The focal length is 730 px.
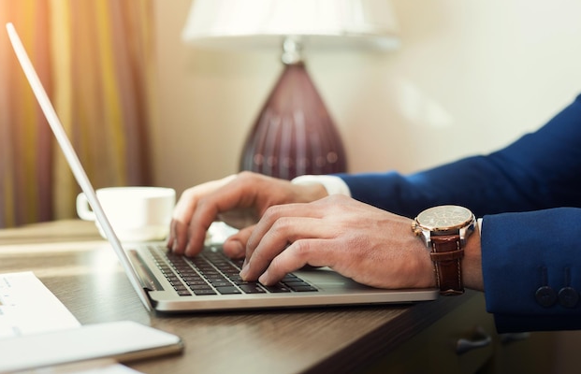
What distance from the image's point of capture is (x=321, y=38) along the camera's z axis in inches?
59.2

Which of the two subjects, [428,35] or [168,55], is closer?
[428,35]

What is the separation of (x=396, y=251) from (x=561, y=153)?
23.6 inches

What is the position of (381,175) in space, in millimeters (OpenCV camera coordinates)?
(139, -18, 1112)

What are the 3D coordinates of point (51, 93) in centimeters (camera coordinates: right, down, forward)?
(-48, -19, 146)

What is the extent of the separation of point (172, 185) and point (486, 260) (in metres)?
1.31

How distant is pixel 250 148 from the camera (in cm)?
153

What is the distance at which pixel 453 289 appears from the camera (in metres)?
0.67

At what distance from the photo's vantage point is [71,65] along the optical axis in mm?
1506

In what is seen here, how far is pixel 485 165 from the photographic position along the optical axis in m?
1.18

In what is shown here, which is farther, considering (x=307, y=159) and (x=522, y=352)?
(x=307, y=159)

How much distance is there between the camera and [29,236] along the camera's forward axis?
107 cm

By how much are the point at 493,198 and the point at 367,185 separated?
0.22 m

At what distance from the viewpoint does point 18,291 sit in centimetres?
66

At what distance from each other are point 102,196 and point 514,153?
66 centimetres

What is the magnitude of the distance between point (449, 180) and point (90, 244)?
0.56 metres

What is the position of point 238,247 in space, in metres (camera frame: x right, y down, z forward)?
(-0.06, 0.07, 0.83)

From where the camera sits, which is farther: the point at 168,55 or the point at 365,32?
the point at 168,55

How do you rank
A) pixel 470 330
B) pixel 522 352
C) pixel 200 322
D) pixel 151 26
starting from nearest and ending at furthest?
pixel 200 322 → pixel 470 330 → pixel 522 352 → pixel 151 26

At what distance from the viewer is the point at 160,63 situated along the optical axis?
6.08ft

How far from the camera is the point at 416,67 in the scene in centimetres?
159

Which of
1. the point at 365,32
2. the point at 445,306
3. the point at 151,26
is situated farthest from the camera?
the point at 151,26

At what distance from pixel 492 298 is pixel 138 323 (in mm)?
317
